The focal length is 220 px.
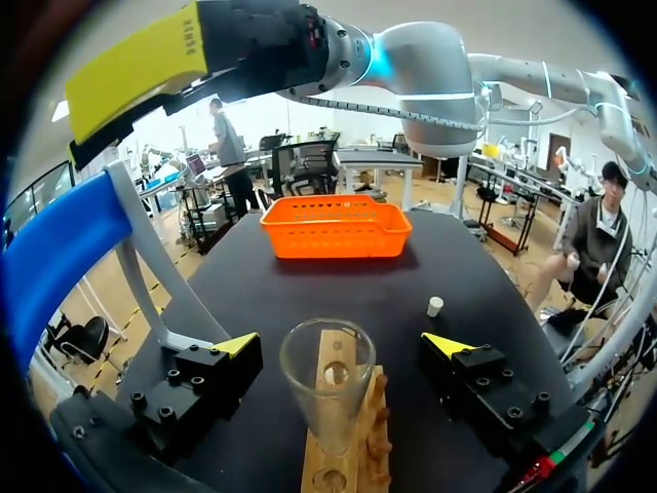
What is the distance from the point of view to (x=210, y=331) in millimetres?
206

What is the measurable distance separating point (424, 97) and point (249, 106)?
542.0cm

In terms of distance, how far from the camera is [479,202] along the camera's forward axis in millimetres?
3057

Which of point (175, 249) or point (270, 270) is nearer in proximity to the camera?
point (270, 270)

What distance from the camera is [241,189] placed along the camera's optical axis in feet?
7.477

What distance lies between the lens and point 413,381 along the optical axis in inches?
8.73

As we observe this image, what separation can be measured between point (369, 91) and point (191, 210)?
170.18 inches

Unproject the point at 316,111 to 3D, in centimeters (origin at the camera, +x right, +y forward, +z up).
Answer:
(-48.2, 401.6, 321.4)

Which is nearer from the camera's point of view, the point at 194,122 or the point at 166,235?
the point at 166,235

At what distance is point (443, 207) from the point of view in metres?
2.338

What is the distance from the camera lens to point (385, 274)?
0.396 m

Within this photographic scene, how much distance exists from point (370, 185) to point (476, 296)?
265.8 centimetres

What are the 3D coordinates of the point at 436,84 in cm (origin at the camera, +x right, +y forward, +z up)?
(10.3, 15.6, 18.0)

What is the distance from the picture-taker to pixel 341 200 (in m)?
0.514

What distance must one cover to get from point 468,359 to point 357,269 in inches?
13.75

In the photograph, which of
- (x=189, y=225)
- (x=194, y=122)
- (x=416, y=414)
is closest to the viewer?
(x=416, y=414)

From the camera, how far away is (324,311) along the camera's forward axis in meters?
0.327

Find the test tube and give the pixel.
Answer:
(325, 395)
